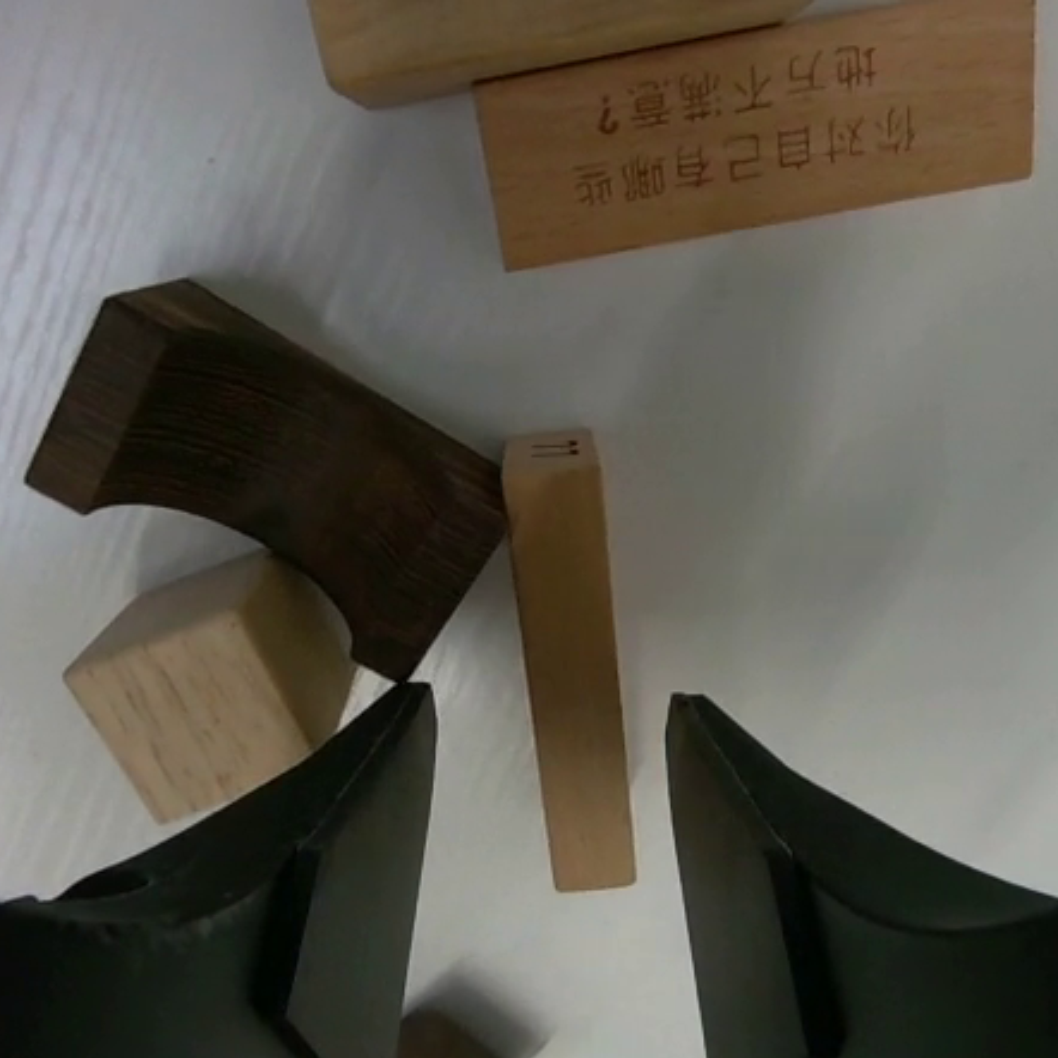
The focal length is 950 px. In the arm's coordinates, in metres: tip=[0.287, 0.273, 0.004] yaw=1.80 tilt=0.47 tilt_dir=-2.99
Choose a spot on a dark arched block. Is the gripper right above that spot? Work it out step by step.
Dark arched block: at (192, 408)
Where the gripper would land: (540, 723)
Offset right in the image ≈ -0.048 m
Offset up in the image ≈ 0.049 m
Image right, in the arm's axes = (cos(yaw), sin(yaw)) = (cos(1.80), sin(1.80)) = (-0.227, 0.974)
Image up, in the arm's axes = (-sin(yaw), cos(yaw)) = (-0.974, -0.227)
Move = offset right × image right + offset up × image up = -0.048 × (-0.227, 0.974) + 0.049 × (-0.974, -0.227) = (-0.037, -0.058) m
Target = tip + move = (0.287, 0.273) + (-0.037, -0.058) = (0.250, 0.215) m
Length of the move = √((-0.037)² + (-0.058)²) = 0.069 m
Lined up (within 0.02 m)? 0.069 ≥ 0.02, so no
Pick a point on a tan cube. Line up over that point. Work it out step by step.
Tan cube: at (219, 676)
Where the gripper would land: (540, 723)
Offset right in the image ≈ -0.047 m
Offset up in the image ≈ 0.012 m
Image right, in the arm's axes = (cos(yaw), sin(yaw)) = (cos(1.80), sin(1.80)) = (-0.227, 0.974)
Image up, in the arm's axes = (-sin(yaw), cos(yaw)) = (-0.974, -0.227)
Move = offset right × image right + offset up × image up = -0.047 × (-0.227, 0.974) + 0.012 × (-0.974, -0.227) = (-0.001, -0.049) m
Target = tip + move = (0.287, 0.273) + (-0.001, -0.049) = (0.286, 0.224) m
Length of the move = √((-0.001)² + (-0.049)²) = 0.049 m
Lined up already (within 0.02 m)? 0.049 ≥ 0.02, so no
